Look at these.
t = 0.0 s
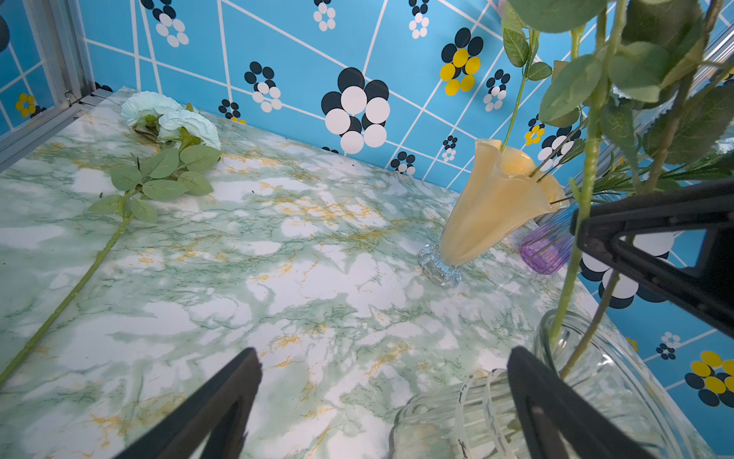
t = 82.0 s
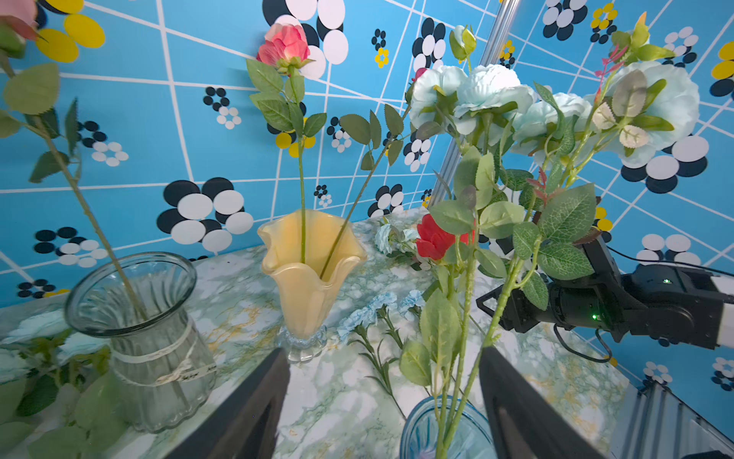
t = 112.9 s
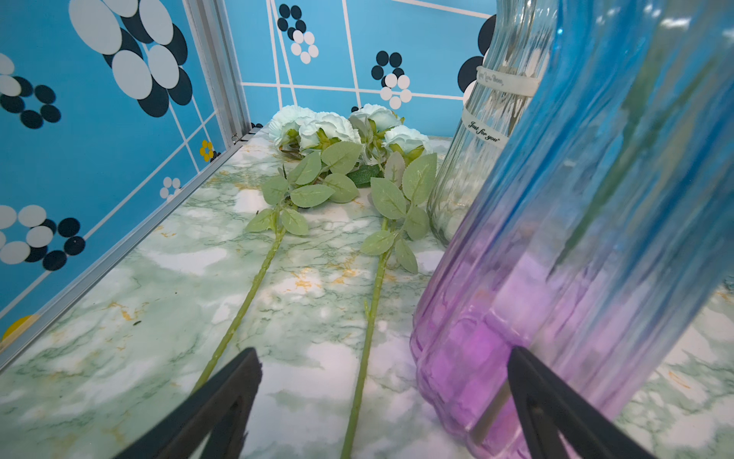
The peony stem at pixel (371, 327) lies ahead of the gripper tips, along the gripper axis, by 7.2 cm.
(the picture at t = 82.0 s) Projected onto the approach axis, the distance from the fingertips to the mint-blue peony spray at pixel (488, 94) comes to 18.6 cm.
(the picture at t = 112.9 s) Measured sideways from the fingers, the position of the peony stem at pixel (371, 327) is 0.6 cm to the left.
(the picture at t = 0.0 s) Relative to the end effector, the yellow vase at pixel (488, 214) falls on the right.
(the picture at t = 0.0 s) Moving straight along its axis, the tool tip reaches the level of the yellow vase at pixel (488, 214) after 26.5 cm.
